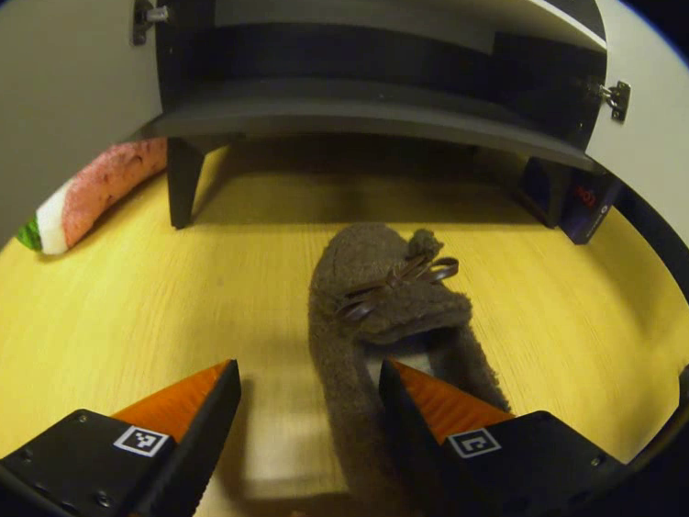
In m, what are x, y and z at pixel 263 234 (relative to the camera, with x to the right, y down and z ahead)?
(-0.071, -0.024, 0.251)

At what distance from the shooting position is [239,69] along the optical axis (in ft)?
1.015

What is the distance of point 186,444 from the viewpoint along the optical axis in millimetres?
68

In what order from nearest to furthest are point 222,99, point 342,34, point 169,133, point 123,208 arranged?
point 169,133 < point 222,99 < point 123,208 < point 342,34

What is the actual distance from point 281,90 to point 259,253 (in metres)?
0.175

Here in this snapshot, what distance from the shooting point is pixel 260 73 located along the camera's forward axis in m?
0.320

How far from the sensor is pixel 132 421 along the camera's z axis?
2.80 inches

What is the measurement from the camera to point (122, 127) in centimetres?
11.9

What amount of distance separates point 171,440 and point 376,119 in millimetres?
218

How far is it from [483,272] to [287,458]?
0.726ft

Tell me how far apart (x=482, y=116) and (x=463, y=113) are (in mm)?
26

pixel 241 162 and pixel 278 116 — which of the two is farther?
pixel 241 162

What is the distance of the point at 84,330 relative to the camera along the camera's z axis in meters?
0.148

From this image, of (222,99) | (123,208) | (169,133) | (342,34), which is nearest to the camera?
(169,133)

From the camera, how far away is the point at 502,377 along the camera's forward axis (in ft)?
0.552

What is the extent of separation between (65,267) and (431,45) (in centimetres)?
56.6

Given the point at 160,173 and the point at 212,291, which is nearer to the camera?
the point at 212,291

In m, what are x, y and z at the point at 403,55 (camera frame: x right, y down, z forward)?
(0.098, -0.336, 0.329)

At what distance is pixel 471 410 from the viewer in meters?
0.097

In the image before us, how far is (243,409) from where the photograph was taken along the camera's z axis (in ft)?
0.465

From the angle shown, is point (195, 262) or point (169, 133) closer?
point (169, 133)

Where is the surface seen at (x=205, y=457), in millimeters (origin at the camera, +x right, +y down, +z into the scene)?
(-49, 87, 77)

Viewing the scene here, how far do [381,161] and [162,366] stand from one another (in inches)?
14.14
